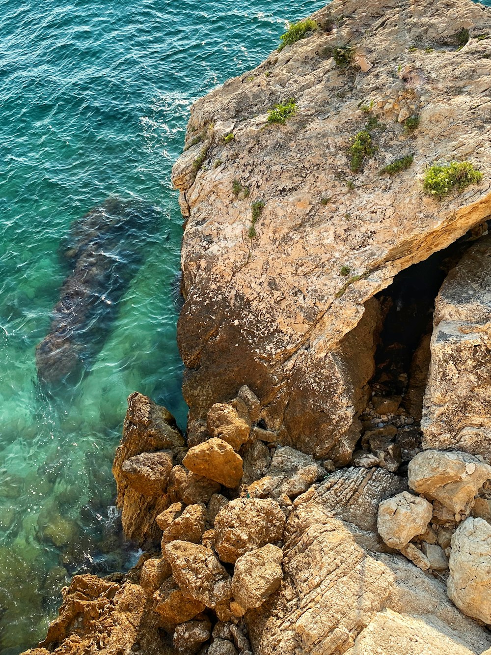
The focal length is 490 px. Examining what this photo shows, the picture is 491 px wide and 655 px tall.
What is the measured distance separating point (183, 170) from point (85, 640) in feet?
52.6

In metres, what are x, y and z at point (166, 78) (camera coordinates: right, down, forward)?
(-5.46, -17.25, 33.78)

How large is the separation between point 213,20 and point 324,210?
94.6ft

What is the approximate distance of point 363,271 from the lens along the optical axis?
581 inches

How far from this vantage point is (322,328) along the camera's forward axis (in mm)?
15102

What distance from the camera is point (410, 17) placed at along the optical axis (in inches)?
716

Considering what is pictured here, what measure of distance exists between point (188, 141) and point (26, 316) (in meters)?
11.3

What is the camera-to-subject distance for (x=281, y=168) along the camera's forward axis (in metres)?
16.7

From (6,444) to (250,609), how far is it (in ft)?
41.3

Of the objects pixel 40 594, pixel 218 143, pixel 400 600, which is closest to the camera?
pixel 400 600

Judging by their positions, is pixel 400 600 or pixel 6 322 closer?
pixel 400 600

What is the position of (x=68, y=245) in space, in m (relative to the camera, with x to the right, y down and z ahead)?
(-9.43, -4.36, 25.91)

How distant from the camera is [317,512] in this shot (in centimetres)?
1277

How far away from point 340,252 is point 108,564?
12681 mm

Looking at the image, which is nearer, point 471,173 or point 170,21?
point 471,173

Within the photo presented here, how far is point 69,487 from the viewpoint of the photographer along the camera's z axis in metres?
18.1

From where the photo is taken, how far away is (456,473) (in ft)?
40.0

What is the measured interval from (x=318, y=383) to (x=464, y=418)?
419 cm

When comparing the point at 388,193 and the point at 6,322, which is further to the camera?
the point at 6,322

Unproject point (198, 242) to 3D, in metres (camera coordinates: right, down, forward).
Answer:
(-1.69, -3.05, 17.41)

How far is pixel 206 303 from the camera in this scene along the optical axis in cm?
1697

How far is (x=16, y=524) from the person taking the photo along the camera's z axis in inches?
681

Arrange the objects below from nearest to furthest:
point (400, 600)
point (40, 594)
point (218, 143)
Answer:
point (400, 600) → point (40, 594) → point (218, 143)
